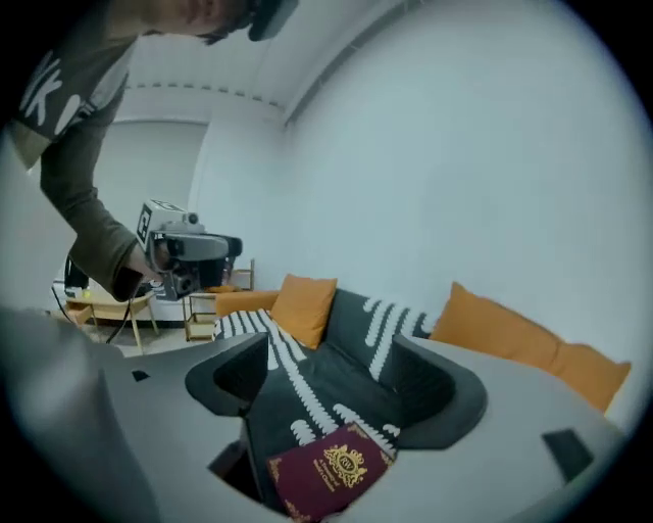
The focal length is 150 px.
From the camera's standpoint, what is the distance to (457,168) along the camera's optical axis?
15.73 inches

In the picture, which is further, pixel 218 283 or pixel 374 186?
pixel 374 186

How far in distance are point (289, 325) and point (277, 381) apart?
41.0 centimetres

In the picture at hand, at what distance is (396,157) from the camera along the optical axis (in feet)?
2.06

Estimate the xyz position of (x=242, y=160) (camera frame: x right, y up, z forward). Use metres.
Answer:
(-1.006, 1.195, 1.510)

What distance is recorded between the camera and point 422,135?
49.5 cm

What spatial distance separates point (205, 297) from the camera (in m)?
1.19

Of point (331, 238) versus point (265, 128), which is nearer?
point (331, 238)

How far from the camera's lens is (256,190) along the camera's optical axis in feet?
5.40

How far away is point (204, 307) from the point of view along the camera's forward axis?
4.594ft

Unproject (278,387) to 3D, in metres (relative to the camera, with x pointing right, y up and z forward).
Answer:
(-0.167, -0.431, 0.427)

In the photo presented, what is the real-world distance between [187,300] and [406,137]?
2.22 m

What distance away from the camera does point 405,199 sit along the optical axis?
59.2 centimetres

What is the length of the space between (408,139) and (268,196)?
5.295 feet

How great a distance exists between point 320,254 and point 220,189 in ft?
4.66

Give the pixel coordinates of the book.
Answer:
(331,473)

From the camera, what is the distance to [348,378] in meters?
0.51
